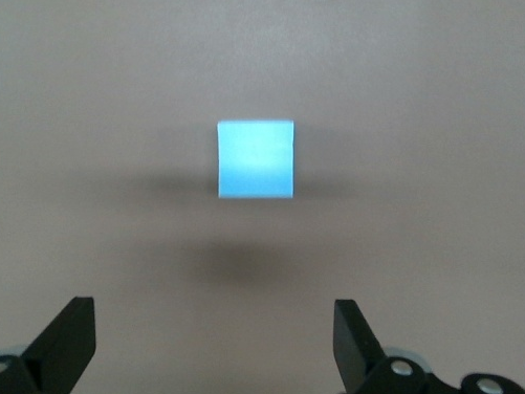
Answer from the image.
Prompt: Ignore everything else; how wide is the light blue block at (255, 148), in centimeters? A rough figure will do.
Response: About 6cm across.

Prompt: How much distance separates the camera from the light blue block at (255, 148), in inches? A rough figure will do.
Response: I'd say 13in.

